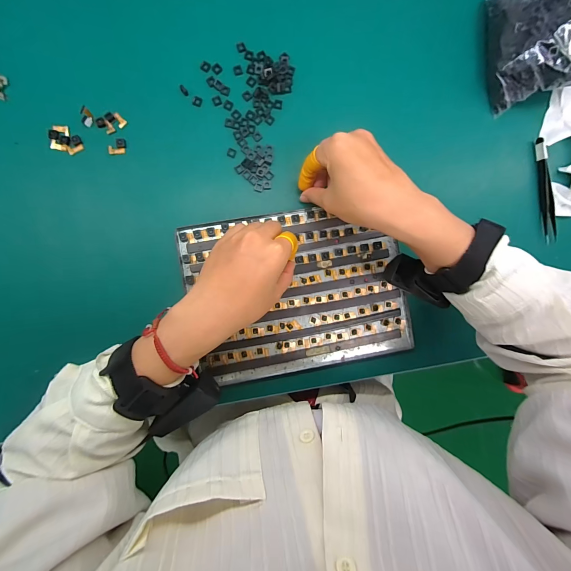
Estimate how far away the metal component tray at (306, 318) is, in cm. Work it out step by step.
Edges: (184, 290), (398, 253)
Physical size parallel to the image plane ≈ 25.0 cm
Size in the image = √((398 - 184)² + (290 - 253)²) = 217 px
Focal length ≈ 290 px
Depth = focal length · physical size / size in the image = 290 · 25.0 / 217 = 33.4 cm
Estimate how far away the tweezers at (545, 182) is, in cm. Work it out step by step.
Edges: (539, 136), (551, 240)
Physical size parallel to the image plane ≈ 12.9 cm
Size in the image = √((551 - 539)² + (240 - 136)²) = 105 px
Depth = focal length · physical size / size in the image = 290 · 12.9 / 105 = 35.6 cm
